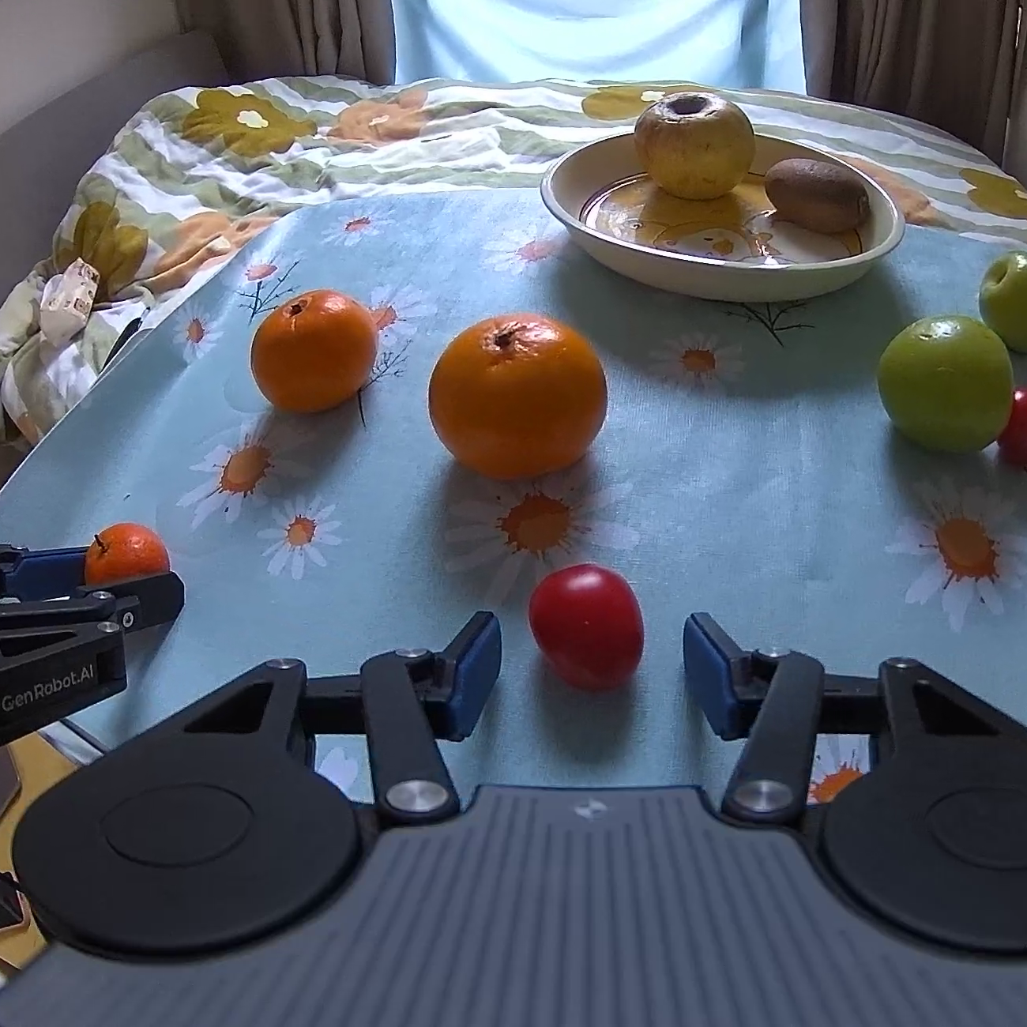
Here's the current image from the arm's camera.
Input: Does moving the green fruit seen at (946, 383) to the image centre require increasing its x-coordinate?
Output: no
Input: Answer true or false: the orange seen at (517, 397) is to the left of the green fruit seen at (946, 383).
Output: true
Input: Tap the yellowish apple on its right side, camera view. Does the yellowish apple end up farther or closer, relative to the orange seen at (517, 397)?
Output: closer
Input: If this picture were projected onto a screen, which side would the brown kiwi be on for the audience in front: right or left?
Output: right
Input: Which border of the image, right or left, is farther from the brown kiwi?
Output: left
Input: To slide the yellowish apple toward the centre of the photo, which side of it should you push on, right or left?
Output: right
